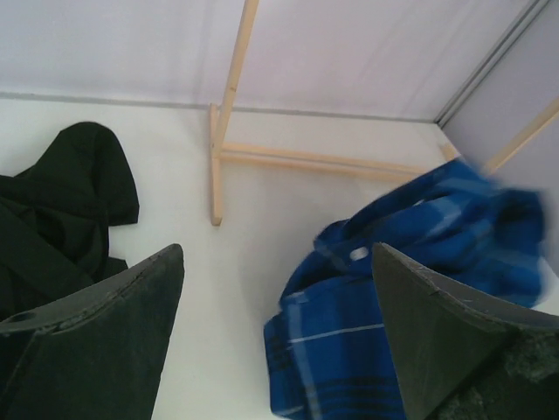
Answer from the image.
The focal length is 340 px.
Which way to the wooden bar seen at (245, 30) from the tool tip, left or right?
Left
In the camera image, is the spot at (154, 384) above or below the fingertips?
Below
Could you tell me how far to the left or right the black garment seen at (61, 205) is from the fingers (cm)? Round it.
Left 25 cm
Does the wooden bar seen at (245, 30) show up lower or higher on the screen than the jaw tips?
Higher
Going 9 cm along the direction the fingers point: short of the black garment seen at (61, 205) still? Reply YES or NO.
YES
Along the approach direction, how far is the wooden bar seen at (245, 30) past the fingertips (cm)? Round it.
36 cm
